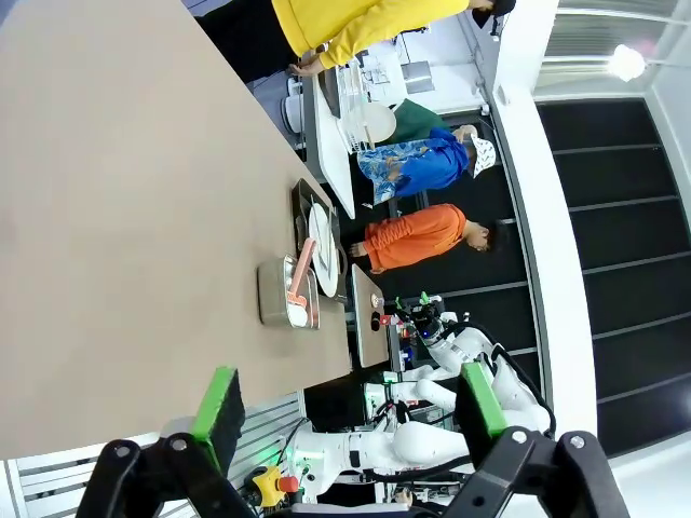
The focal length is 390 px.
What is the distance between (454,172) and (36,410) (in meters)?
2.287

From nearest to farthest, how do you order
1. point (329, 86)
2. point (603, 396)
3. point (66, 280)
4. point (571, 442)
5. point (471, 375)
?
point (571, 442)
point (471, 375)
point (66, 280)
point (329, 86)
point (603, 396)

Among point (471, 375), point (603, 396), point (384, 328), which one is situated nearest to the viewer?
point (471, 375)

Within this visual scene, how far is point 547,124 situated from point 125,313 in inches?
226.11

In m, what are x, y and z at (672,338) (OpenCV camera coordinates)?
(4.229, 0.949, 3.739)

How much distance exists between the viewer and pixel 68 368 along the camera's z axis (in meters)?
0.250

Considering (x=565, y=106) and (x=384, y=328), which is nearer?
(x=384, y=328)

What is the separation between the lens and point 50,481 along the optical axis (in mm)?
275

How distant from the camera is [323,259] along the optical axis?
1067 mm

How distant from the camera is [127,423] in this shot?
11.94 inches

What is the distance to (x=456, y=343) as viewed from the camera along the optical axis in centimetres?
126.0

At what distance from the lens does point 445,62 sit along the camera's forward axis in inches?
195.54

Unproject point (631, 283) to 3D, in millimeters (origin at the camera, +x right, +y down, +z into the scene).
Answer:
(3652, 234, 4072)

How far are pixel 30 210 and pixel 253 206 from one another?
18.18 inches

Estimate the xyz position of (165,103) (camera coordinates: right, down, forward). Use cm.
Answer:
(-22.8, -20.6, 43.5)

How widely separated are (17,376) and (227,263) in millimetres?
374

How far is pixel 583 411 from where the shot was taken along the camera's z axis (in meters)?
3.915

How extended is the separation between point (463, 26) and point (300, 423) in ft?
18.394

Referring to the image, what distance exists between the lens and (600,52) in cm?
389.8

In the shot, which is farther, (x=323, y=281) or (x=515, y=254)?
(x=515, y=254)

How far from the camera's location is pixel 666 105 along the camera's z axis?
377.1cm

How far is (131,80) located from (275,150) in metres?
0.501

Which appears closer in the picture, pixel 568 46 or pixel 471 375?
pixel 471 375
